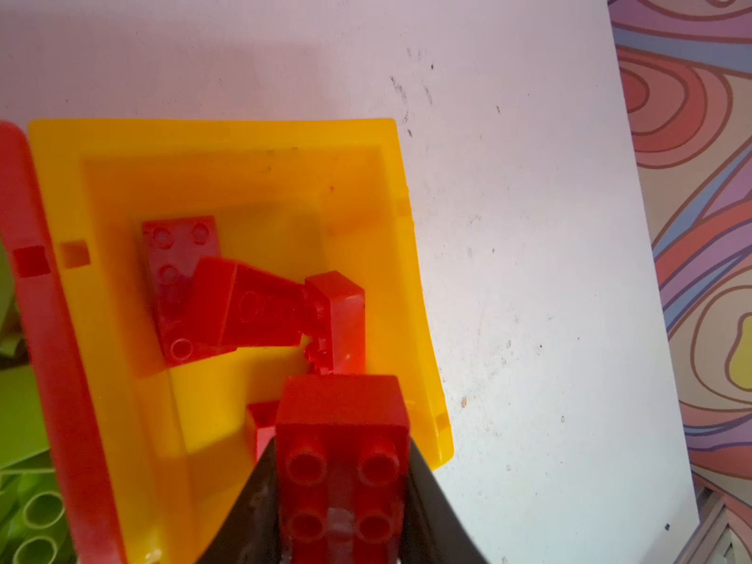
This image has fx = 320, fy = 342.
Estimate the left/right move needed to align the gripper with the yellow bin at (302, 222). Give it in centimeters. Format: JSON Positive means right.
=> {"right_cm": -1.9}
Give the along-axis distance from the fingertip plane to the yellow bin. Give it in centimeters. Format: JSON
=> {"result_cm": 12.4}
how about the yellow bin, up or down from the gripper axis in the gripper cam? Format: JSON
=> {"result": "up"}
